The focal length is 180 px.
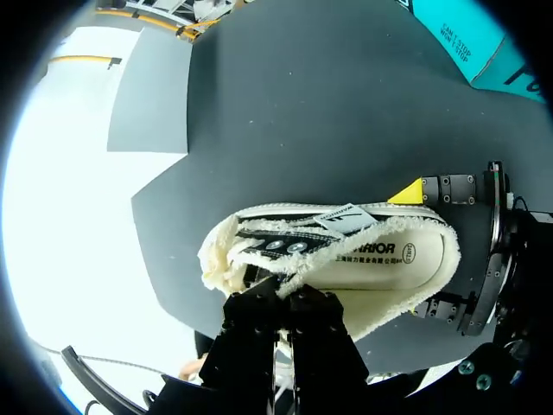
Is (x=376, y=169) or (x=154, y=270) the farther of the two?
(x=154, y=270)

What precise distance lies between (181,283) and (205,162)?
0.27 m

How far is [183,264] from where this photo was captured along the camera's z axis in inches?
12.22

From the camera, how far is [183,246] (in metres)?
0.30

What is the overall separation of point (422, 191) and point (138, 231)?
2.052 ft

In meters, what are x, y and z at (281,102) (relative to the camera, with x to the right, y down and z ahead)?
(0.000, -0.123, 0.178)

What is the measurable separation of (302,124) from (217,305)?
31.3 cm

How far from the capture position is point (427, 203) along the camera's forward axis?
10.2 centimetres

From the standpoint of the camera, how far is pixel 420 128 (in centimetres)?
11.9

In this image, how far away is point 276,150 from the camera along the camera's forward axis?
0.623ft

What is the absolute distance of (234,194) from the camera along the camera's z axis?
8.78 inches

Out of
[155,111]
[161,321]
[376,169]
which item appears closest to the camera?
[376,169]

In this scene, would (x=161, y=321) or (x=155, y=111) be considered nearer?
(x=155, y=111)

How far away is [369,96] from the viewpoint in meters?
0.14

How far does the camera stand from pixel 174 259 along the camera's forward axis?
1.078 feet

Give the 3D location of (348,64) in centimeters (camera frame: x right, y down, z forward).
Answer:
(7.1, -15.6, 13.6)

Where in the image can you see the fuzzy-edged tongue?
(285, 275)

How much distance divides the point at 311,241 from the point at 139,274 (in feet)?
4.07
